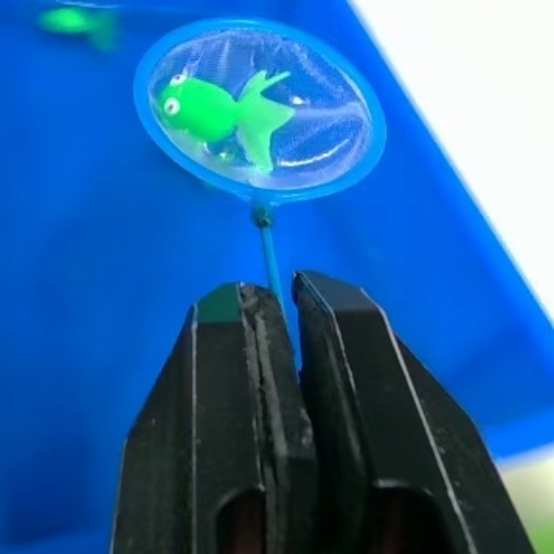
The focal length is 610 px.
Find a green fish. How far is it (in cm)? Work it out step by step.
Position in the image: (200, 107)
Edges: (181, 74), (281, 125)
Span in pixels = √((281 − 181)² + (125 − 74)²) = 112 px
Physical span ≈ 3.4 cm
Distance = focal length × physical span ÷ span in pixels = 610 × 3.4 ÷ 112 = 18.5 cm
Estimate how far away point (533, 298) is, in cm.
20.8
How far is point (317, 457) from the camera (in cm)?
6.5
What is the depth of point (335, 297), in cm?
7.8
